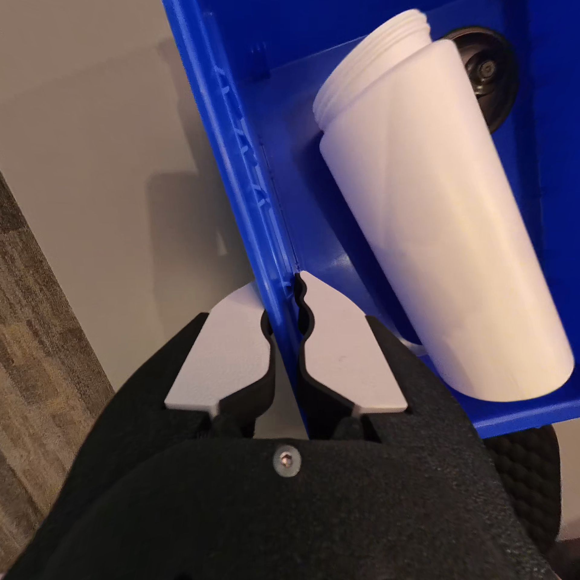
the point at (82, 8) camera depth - 15.8 centimetres
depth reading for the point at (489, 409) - 17.0 centimetres
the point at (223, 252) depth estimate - 19.3 centimetres
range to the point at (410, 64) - 10.0 centimetres
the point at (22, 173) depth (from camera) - 18.1 centimetres
